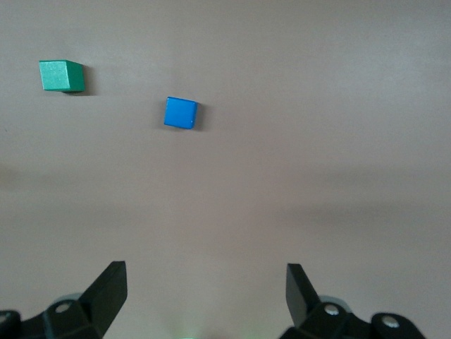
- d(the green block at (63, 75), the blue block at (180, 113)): 21 centimeters
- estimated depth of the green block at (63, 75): 46 centimeters
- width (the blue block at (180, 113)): 6 centimeters
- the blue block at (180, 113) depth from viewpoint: 47 centimeters
